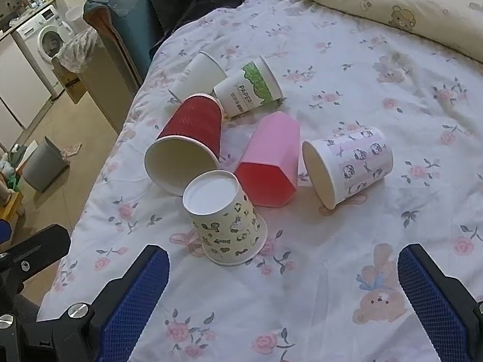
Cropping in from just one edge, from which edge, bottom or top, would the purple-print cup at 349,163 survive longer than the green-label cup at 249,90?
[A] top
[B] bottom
[A]
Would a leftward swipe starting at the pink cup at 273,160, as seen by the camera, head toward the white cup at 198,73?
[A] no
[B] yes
[B]
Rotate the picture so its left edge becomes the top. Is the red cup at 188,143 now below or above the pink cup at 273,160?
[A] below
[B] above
[B]
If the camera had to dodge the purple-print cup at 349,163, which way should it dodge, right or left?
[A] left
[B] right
[A]
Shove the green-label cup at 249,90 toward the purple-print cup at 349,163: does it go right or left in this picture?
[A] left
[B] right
[B]
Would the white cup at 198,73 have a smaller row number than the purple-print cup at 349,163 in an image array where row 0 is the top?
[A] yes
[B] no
[A]
